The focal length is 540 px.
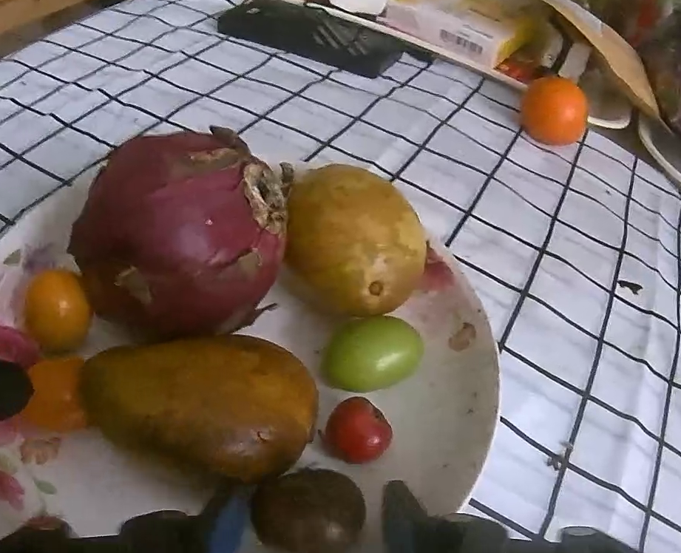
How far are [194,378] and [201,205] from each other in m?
0.053

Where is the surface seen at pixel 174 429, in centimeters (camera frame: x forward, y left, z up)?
(14.9, 4.7, -4.3)

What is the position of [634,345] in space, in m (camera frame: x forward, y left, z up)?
(0.259, -0.154, -0.031)

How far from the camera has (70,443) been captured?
0.169 metres

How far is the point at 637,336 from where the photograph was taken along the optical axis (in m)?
0.264

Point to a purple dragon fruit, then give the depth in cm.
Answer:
(180, 236), 16.4 cm

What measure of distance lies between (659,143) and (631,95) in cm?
4.8

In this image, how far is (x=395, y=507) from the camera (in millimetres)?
111

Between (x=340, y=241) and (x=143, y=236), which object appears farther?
(x=340, y=241)

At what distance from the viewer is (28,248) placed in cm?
20.2

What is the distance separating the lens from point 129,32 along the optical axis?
0.407 m

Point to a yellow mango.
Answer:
(353, 241)

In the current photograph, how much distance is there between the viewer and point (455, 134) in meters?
0.362

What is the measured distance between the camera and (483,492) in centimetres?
19.0

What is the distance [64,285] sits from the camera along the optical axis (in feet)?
0.598

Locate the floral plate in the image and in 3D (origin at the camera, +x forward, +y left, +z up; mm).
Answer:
(469,355), at (203, -49, -29)

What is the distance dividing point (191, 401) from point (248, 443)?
0.020 metres

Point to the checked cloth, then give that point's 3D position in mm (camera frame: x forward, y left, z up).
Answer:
(580, 259), at (298, -137, 13)

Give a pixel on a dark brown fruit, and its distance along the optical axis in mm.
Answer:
(309, 511), 147 mm

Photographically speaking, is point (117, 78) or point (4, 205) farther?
point (117, 78)

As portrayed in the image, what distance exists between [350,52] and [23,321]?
1.027 feet

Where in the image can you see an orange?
(554, 110)
